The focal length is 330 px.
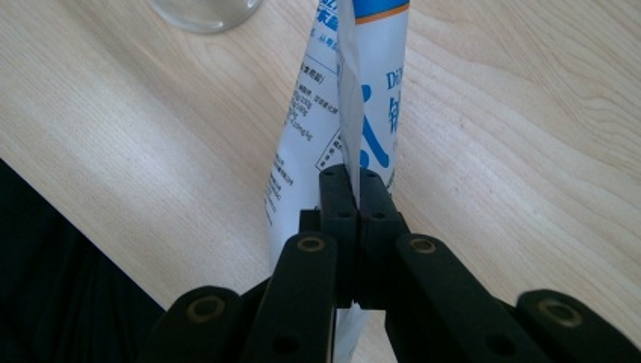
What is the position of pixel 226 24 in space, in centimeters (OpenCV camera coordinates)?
(-5.8, -9.8, 20.4)

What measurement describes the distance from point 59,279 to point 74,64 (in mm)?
160

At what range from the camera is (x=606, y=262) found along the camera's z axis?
213 millimetres

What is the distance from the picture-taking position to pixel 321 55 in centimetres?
11.0

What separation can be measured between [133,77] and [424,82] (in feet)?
0.596

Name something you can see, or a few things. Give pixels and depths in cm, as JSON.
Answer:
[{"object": "packet", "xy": [356, 97], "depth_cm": 9.4}]

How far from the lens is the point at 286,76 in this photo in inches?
8.08

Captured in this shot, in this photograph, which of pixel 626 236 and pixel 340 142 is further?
pixel 626 236

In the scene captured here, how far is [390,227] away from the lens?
8.0 cm

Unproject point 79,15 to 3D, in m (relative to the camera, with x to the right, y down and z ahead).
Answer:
(-0.148, -0.103, 0.201)

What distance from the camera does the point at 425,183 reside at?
0.208m

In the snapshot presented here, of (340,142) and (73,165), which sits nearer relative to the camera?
(340,142)

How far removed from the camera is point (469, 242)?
209 mm

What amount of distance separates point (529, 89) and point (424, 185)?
9.3 centimetres

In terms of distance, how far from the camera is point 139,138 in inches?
7.94

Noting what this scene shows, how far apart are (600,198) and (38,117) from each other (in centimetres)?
36.0

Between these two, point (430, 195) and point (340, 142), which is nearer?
point (340, 142)

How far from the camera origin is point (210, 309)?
0.060 metres
